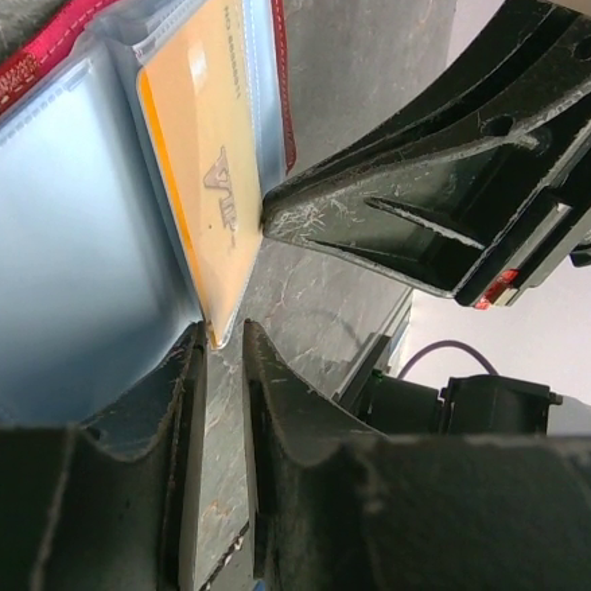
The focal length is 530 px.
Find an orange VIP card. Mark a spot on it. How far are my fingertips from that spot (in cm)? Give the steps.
Where the fingertips would meet: pixel (223, 339), depth ≈ 14.9 cm
Orange VIP card: pixel (193, 89), depth ≈ 12.2 cm
Forward = object depth - fingertip depth = 12.2 - 14.9 = -2.7 cm
Right of the fingertips ≈ -0.7 cm
Down from the fingertips ≈ -6.1 cm
Distance = √(forward² + right² + down²) = √((-2.7)² + (-0.7)² + (-6.1)²) = 6.7 cm
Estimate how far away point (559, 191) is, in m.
0.183
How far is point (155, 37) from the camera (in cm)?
10.3
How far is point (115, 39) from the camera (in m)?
0.100
